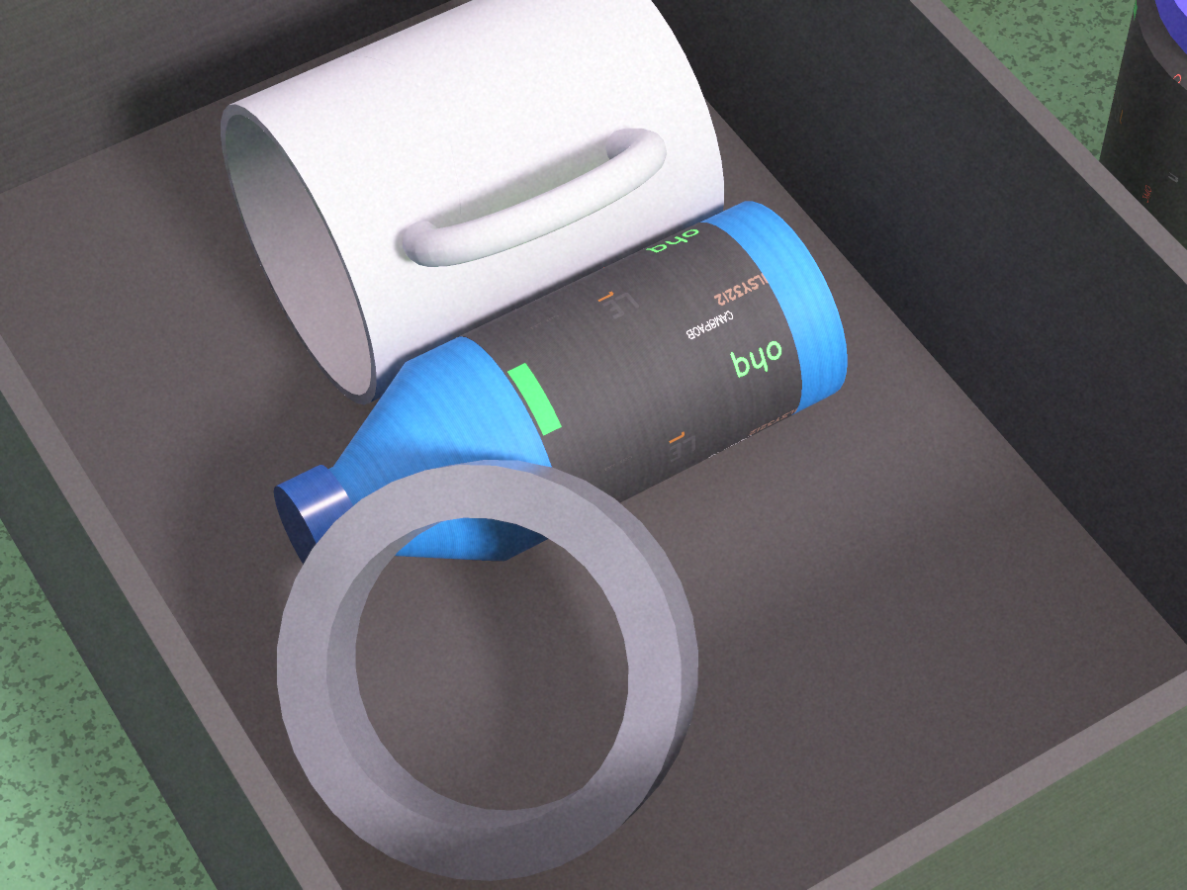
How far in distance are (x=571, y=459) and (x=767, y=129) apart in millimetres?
158

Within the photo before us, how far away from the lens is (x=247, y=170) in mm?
747

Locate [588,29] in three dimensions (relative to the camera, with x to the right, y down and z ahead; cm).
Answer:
(-0.1, -11.3, 70.7)

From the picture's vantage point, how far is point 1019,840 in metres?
0.554

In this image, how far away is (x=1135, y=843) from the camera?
0.600m

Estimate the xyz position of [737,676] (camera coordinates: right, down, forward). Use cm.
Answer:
(3.8, 6.2, 69.2)

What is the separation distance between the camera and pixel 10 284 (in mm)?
772

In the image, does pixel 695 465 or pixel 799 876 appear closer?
pixel 799 876

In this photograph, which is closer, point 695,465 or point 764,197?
point 695,465

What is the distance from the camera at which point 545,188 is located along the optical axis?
0.697 meters

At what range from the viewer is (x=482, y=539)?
0.681 meters

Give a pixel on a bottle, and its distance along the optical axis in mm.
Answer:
[600, 381], 680 mm

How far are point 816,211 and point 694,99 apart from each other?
0.084 meters

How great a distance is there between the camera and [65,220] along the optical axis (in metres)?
0.787

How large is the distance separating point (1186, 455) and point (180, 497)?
274mm

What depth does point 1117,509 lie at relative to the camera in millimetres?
698

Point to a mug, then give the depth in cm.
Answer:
(453, 167), 68.7 cm

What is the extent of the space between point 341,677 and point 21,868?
9.7 cm
